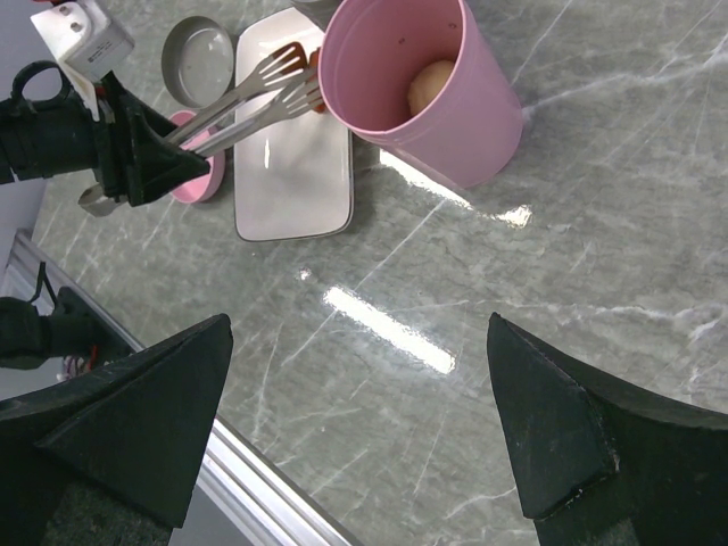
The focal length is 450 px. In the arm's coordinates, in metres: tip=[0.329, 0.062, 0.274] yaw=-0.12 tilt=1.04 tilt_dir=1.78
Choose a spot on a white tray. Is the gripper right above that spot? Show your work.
White tray: at (294, 184)
Spot straight below the gripper: (521, 313)
Gap right in the image ~ -0.235 m
Gap up in the image ~ 0.138 m
Image right, in the arm's axes = (cos(yaw), sin(yaw)) = (cos(-0.12), sin(-0.12)) = (0.993, -0.120)
Image up, in the arm's axes = (-sin(yaw), cos(yaw)) = (0.120, 0.993)
Move = gap right * image right + gap up * image up = -0.235 * (0.993, -0.120) + 0.138 * (0.120, 0.993) = (-0.217, 0.165) m
Goal = tip + move = (0.329, 0.062) + (-0.217, 0.165) = (0.112, 0.227) m
Distance to move = sqrt((-0.217)**2 + 0.165**2) = 0.273 m
Lined up (within 0.02 m)? 0.273 >= 0.02, so no
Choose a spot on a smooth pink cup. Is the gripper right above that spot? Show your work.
Smooth pink cup: at (380, 42)
Spot straight below the gripper: (521, 313)
Gap right in the image ~ -0.075 m
Gap up in the image ~ 0.203 m
Image right, in the arm's axes = (cos(yaw), sin(yaw)) = (cos(-0.12), sin(-0.12)) = (0.993, -0.120)
Image up, in the arm's axes = (-sin(yaw), cos(yaw)) = (0.120, 0.993)
Move = gap right * image right + gap up * image up = -0.075 * (0.993, -0.120) + 0.203 * (0.120, 0.993) = (-0.050, 0.211) m
Goal = tip + move = (0.329, 0.062) + (-0.050, 0.211) = (0.279, 0.273) m
Distance to move = sqrt((-0.050)**2 + 0.211**2) = 0.217 m
Lined up (within 0.02 m)? 0.217 >= 0.02, so no
